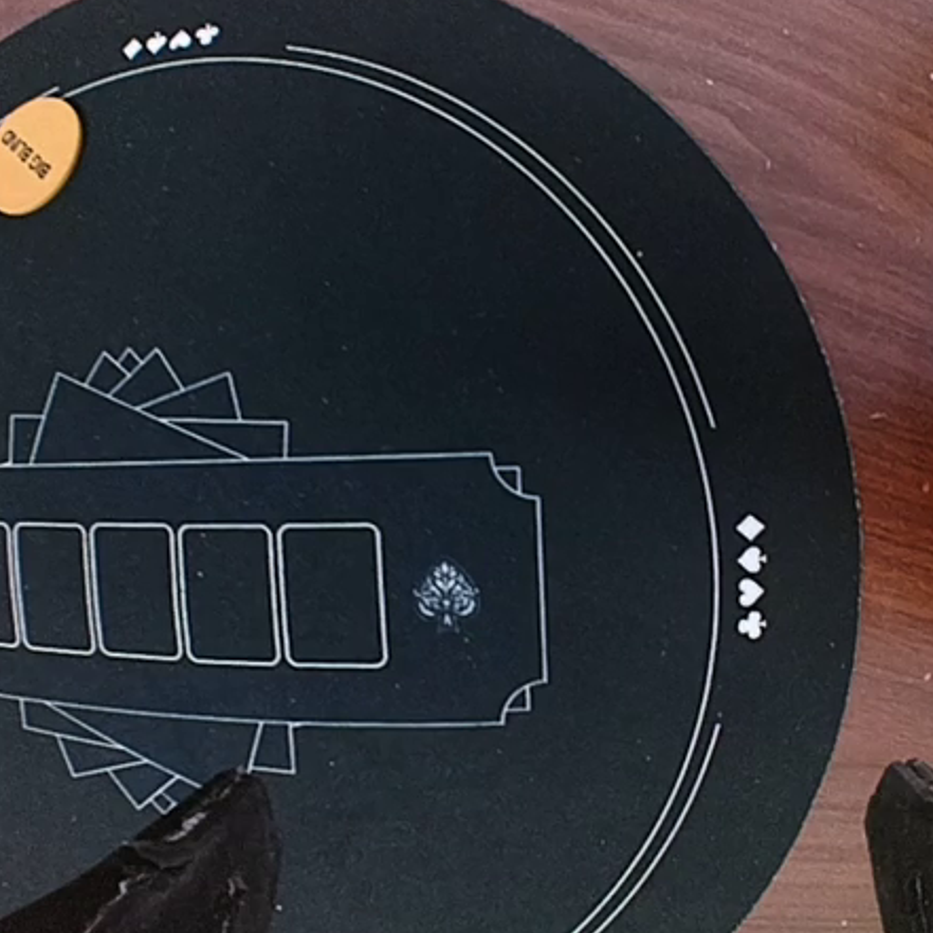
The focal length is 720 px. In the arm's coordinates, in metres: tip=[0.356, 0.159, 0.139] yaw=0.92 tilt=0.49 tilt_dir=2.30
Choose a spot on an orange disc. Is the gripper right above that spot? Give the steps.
Orange disc: at (32, 153)
Where the gripper would land: (532, 642)
Offset right in the image ≈ -0.189 m
Offset up in the image ≈ 0.174 m
Image right, in the arm's axes = (cos(yaw), sin(yaw)) = (cos(0.92), sin(0.92)) = (0.606, 0.796)
Image up, in the arm's axes = (-sin(yaw), cos(yaw)) = (-0.796, 0.606)
Move = offset right × image right + offset up × image up = -0.189 × (0.606, 0.796) + 0.174 × (-0.796, 0.606) = (-0.253, -0.045) m
Goal = tip + move = (0.356, 0.159) + (-0.253, -0.045) = (0.103, 0.114) m
Length of the move = √((-0.253)² + (-0.045)²) = 0.257 m
Lined up (within 0.02 m)? 0.257 ≥ 0.02, so no
